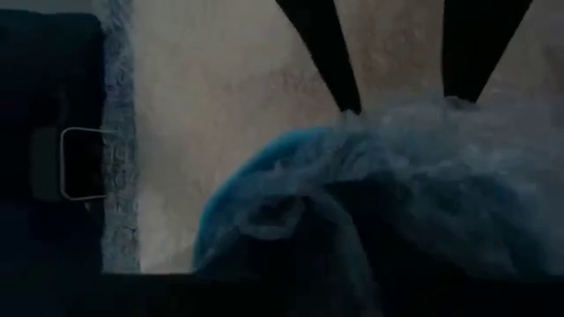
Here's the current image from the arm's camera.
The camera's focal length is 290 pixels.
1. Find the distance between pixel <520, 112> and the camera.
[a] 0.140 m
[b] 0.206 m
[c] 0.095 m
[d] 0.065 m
a
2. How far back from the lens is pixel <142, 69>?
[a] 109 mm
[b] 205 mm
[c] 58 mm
b
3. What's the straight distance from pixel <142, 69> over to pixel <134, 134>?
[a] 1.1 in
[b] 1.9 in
b
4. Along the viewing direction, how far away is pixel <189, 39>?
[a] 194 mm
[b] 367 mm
a
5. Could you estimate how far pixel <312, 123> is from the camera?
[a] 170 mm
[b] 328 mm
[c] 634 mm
a
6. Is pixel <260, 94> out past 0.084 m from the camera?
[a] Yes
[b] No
a
